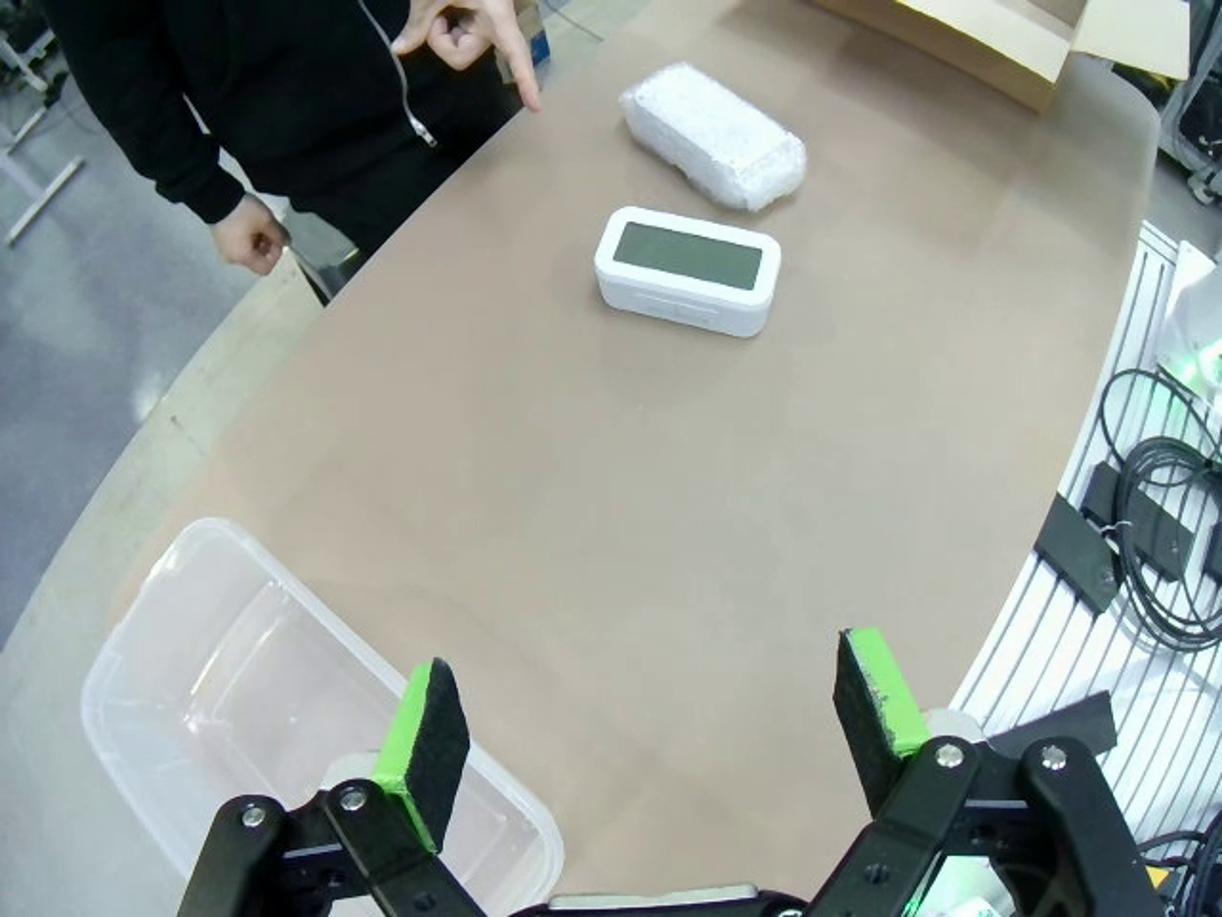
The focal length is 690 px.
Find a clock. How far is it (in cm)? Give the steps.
Position in the image: (688, 272)
Opposite edges: (597, 251), (775, 289)
Span in the image = √((775 - 597)² + (289 - 251)²) = 182 px
Physical span ≈ 13.6 cm
Distance = focal length · physical span / span in the image = 690 · 13.6 / 182 = 51.6 cm
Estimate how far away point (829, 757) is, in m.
0.42
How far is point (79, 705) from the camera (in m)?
1.36
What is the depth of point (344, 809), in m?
0.09
